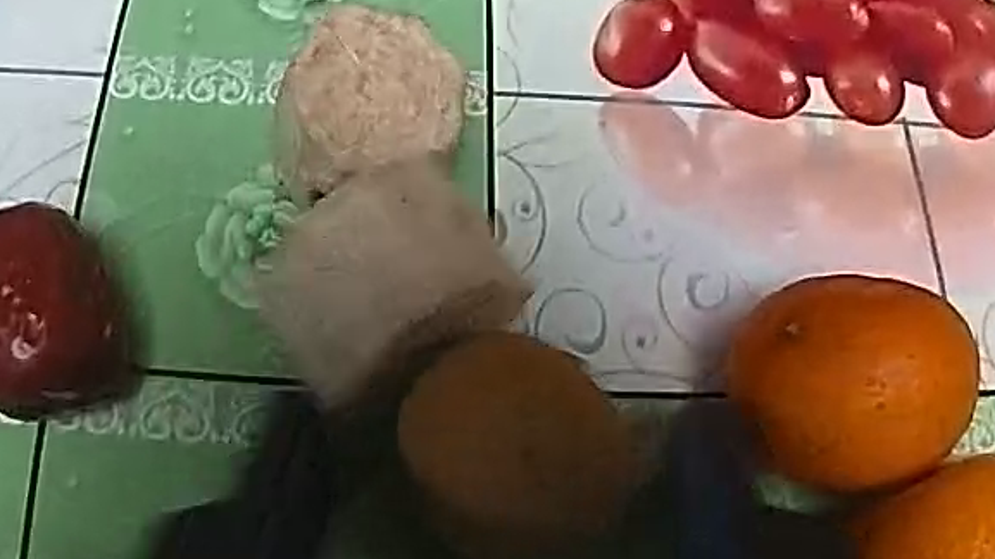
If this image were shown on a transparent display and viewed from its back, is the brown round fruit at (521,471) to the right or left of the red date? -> Left
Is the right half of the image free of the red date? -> Yes
